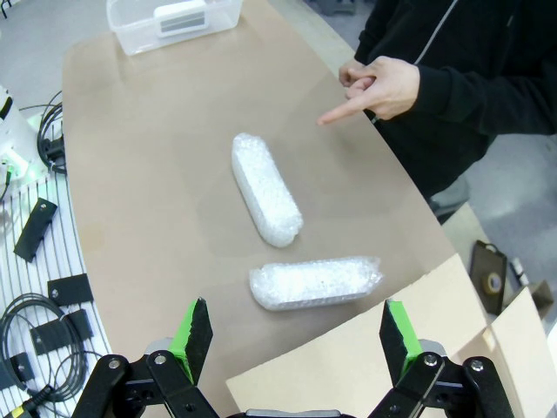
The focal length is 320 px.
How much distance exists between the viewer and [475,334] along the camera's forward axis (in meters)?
0.357

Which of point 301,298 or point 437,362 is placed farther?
point 301,298

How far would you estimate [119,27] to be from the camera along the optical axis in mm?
530

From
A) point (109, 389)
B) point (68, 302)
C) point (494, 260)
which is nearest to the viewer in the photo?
point (109, 389)

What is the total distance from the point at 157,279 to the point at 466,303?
17.59 inches

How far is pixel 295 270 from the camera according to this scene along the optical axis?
39.6cm

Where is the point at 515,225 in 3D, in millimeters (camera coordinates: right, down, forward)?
(1530, 57, 1640)

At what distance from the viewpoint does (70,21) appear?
1.944 metres

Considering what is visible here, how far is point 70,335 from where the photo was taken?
0.495m

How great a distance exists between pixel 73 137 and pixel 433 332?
2.299 ft

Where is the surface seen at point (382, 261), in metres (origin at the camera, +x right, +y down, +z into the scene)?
(0.171, 0.075, 0.499)

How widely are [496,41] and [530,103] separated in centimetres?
11.5

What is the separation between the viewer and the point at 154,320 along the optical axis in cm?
42.3

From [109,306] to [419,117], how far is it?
2.107 ft

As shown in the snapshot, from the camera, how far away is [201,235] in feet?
1.584

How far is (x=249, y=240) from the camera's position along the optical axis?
1.603ft

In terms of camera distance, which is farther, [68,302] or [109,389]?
[68,302]

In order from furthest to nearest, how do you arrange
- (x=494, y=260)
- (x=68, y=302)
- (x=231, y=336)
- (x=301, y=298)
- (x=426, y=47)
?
(x=494, y=260)
(x=68, y=302)
(x=426, y=47)
(x=231, y=336)
(x=301, y=298)

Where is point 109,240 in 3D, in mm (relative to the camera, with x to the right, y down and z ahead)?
(-273, 40, 460)

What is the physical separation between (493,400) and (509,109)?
0.490 metres

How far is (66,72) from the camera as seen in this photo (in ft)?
1.945

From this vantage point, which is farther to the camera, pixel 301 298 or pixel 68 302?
pixel 68 302

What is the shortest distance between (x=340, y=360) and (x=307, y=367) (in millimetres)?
38
